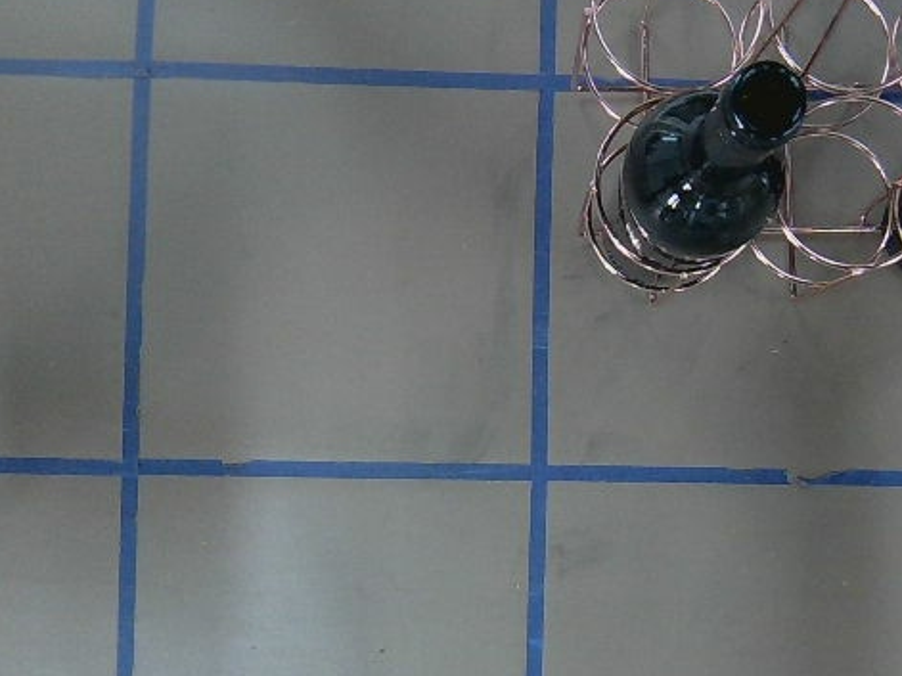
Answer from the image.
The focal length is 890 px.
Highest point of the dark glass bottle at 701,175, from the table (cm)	25
